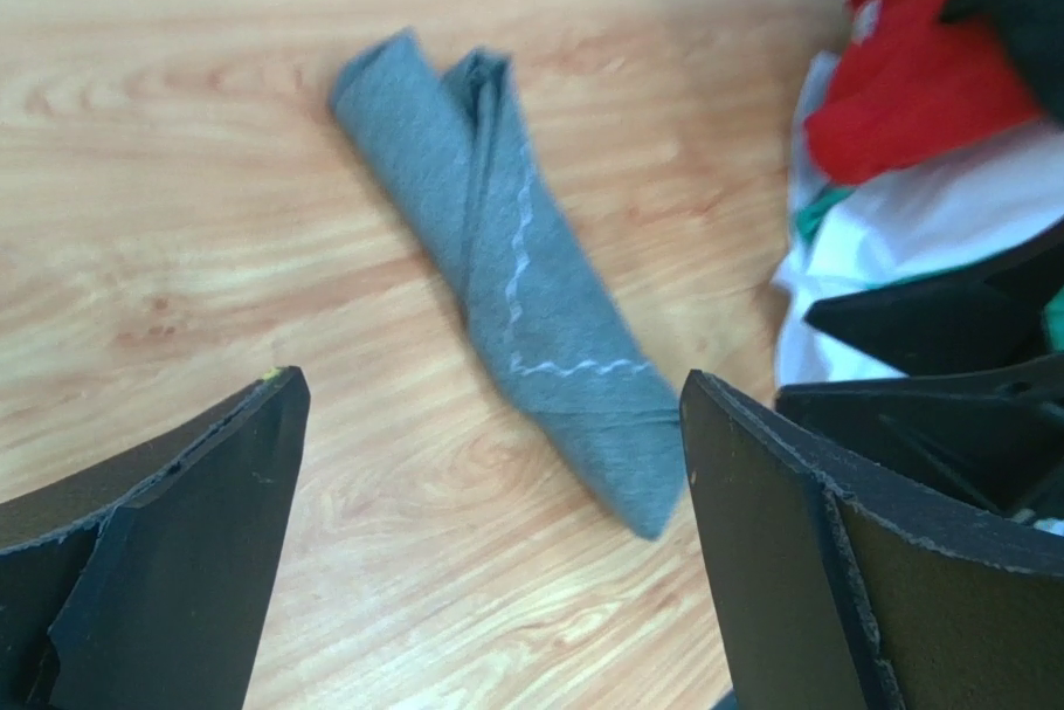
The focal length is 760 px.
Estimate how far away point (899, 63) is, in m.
0.501
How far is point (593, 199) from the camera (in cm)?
45.0
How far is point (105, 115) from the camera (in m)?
0.315
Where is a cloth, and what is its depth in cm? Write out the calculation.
Pixel: (436, 129)
Edge pixels: (391, 38), (674, 509)
Size in the image = sqrt((674 - 391)^2 + (509 - 38)^2) = 549 px
Actual size: about 25.6 cm
Distance = focal length * actual size / size in the image = 760 * 25.6 / 549 = 35.4 cm
